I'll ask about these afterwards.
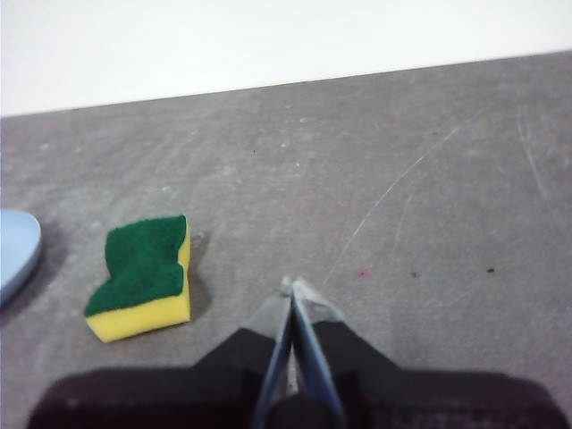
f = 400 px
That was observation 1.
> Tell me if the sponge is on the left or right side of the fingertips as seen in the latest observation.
left
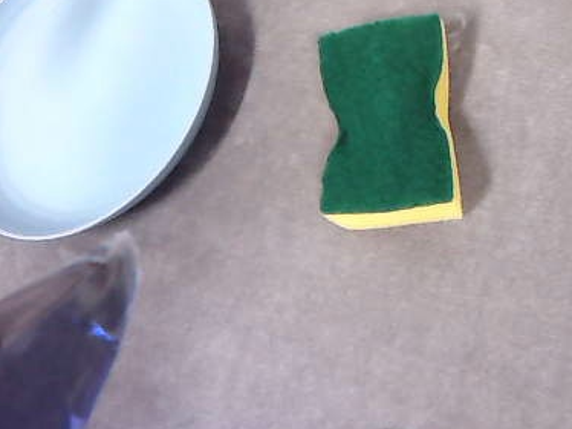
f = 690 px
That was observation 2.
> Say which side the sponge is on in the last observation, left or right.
right
